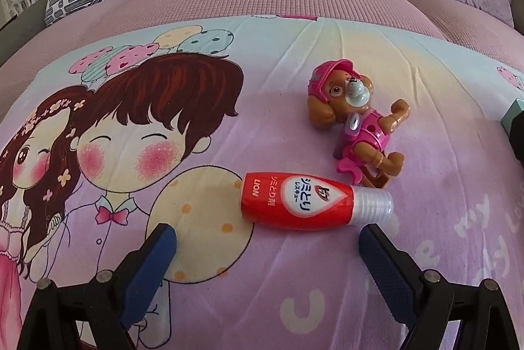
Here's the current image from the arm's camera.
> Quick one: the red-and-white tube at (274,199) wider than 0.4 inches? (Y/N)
Y
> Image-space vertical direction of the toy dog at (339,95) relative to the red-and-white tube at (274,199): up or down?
up
